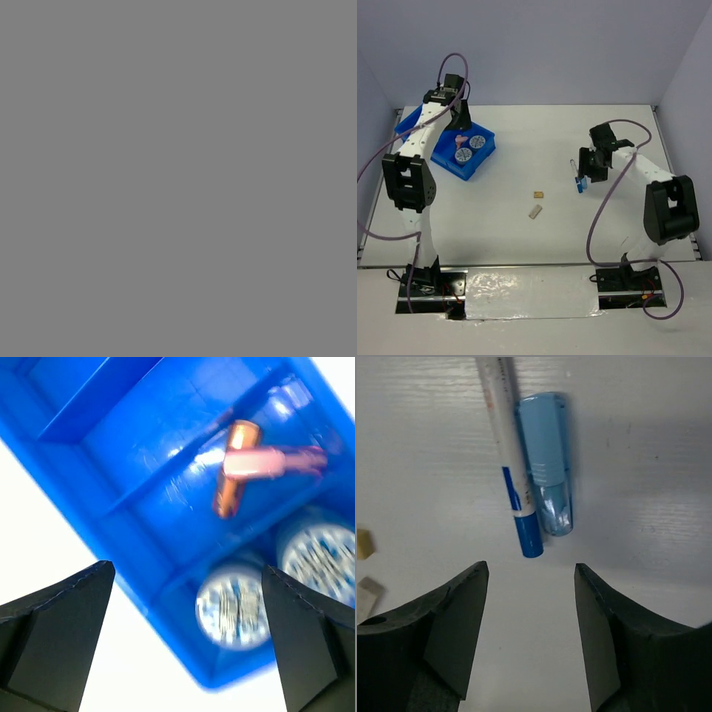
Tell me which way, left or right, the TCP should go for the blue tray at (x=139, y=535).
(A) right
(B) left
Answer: (B)
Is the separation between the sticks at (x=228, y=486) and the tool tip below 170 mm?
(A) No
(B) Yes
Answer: (B)
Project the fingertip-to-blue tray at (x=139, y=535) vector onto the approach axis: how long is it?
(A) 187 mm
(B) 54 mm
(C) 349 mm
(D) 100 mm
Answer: (D)
